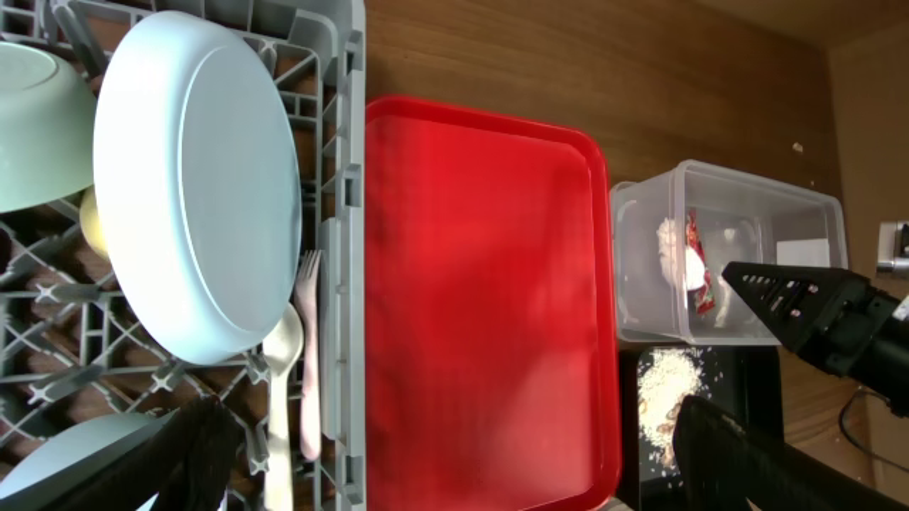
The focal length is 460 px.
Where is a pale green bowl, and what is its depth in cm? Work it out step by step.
Position in the image: (34, 105)
Endpoints: (48, 53), (48, 200)
Apparent size = 200 − 53 = 147 px
Real size ≈ 7.6 cm
Depth = focal length × real size ÷ apparent size = 460 × 7.6 ÷ 147 = 23.8 cm
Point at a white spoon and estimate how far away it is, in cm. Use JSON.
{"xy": [279, 372], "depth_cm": 33.2}
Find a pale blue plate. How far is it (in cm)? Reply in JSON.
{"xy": [199, 185], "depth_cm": 19.3}
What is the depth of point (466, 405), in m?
0.430
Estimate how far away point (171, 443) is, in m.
0.076
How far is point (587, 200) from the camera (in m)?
0.516
